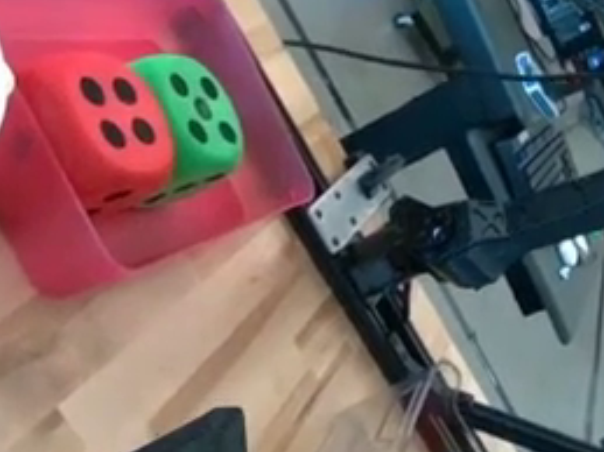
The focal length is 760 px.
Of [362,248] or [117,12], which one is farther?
[362,248]

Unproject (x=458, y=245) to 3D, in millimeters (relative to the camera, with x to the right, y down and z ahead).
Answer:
(135, 17, 642)

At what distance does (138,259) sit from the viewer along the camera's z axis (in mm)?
531

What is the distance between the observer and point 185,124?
508 mm

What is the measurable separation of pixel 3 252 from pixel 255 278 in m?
0.23

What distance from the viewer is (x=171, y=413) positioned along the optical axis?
50.6 centimetres

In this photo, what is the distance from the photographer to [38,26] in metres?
0.54

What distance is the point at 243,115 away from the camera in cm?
65.5

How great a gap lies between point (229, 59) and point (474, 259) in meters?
0.26

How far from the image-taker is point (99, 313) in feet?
1.63

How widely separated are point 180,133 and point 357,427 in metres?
0.31

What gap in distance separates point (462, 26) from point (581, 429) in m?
3.05

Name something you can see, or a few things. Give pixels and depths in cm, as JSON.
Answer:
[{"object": "pink tray", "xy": [57, 227], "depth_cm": 43.8}]

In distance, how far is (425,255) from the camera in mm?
660

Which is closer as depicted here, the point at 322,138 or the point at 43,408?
the point at 43,408

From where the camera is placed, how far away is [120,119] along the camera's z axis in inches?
18.04

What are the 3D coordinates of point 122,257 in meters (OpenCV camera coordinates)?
(-0.115, 0.022, 0.520)

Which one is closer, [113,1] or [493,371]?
[113,1]
